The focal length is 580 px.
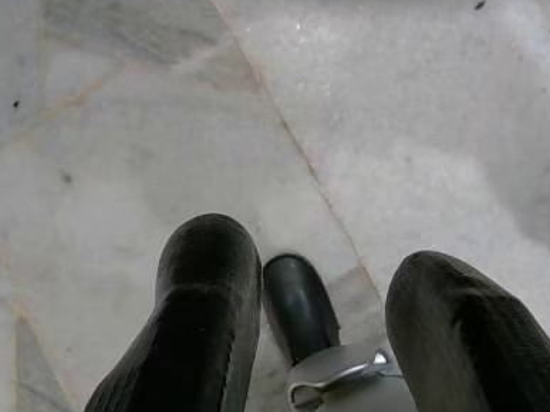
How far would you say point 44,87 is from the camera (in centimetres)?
61.5

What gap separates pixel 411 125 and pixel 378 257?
144mm

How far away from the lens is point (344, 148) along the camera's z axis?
61.2 cm

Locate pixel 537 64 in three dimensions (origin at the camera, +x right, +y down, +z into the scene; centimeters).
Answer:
(27.4, -14.7, 60.2)

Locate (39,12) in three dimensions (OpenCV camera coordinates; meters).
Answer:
(-0.243, -0.199, 0.609)

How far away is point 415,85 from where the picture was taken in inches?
23.82

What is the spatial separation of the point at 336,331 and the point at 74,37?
411mm

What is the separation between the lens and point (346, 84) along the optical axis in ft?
1.99

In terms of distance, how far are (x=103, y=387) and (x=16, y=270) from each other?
24.18 inches

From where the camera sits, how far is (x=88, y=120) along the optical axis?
0.62 meters

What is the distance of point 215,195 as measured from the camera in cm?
61.9

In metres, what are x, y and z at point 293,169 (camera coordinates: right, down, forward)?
(0.020, -0.037, 0.615)

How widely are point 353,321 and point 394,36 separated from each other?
305 millimetres

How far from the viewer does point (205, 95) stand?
2.006 feet

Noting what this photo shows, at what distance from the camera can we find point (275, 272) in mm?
608

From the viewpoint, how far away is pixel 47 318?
635 millimetres

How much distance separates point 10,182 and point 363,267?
0.39 m
